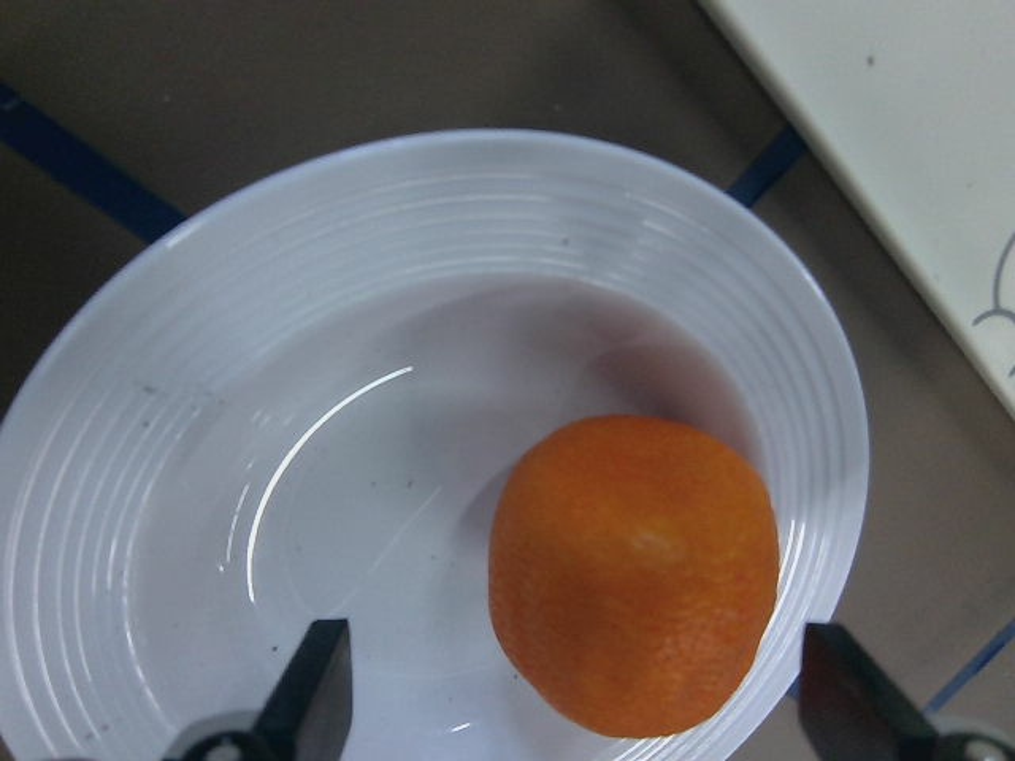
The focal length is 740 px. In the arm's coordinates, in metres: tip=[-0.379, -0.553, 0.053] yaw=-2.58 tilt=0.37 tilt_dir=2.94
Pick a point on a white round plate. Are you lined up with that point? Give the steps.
White round plate: at (265, 439)
Where the gripper would land: (560, 629)
Error right in the picture ≈ -0.059 m
Error up in the picture ≈ 0.040 m
Picture right, in the arm's axes = (cos(yaw), sin(yaw)) = (cos(-2.58), sin(-2.58)) = (-0.846, -0.533)
Picture up, in the arm's axes = (-sin(yaw), cos(yaw)) = (0.533, -0.846)
Move = error right * picture right + error up * picture up = -0.059 * (-0.846, -0.533) + 0.040 * (0.533, -0.846) = (0.071, -0.002) m
Goal = tip + move = (-0.379, -0.553) + (0.071, -0.002) = (-0.308, -0.555) m
Distance to move = sqrt(0.071^2 + (-0.002)^2) = 0.071 m
Lined up (within 0.02 m)? 0.071 >= 0.02, so no
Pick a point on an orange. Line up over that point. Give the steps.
Orange: at (636, 539)
Where the gripper would land: (560, 629)
Error right in the picture ≈ 0.017 m
Error up in the picture ≈ 0.020 m
Picture right, in the arm's axes = (cos(yaw), sin(yaw)) = (cos(-2.58), sin(-2.58)) = (-0.846, -0.533)
Picture up, in the arm's axes = (-sin(yaw), cos(yaw)) = (0.533, -0.846)
Move = error right * picture right + error up * picture up = 0.017 * (-0.846, -0.533) + 0.020 * (0.533, -0.846) = (-0.004, -0.026) m
Goal = tip + move = (-0.379, -0.553) + (-0.004, -0.026) = (-0.383, -0.579) m
Distance to move = sqrt((-0.004)^2 + (-0.026)^2) = 0.026 m
Lined up before the move (within 0.02 m)? 0.026 >= 0.02, so no
